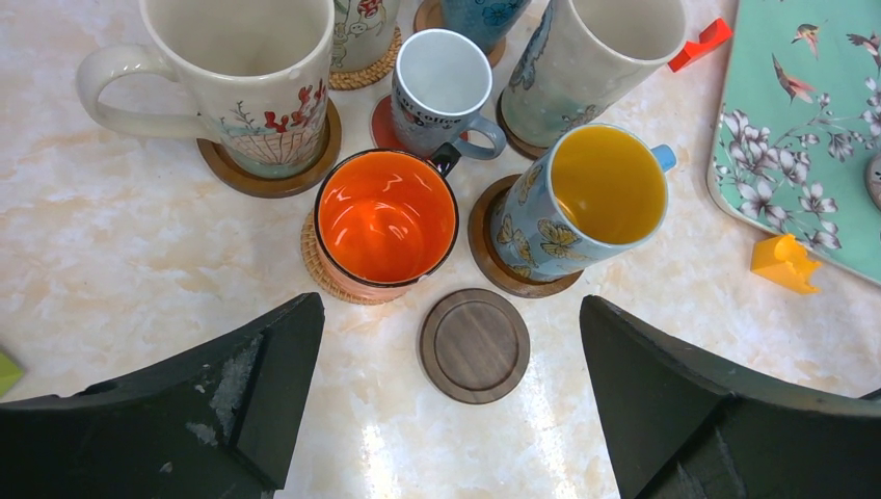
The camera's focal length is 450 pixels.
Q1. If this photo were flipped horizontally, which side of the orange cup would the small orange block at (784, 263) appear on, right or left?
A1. left

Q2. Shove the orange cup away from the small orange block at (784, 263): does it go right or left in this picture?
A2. left

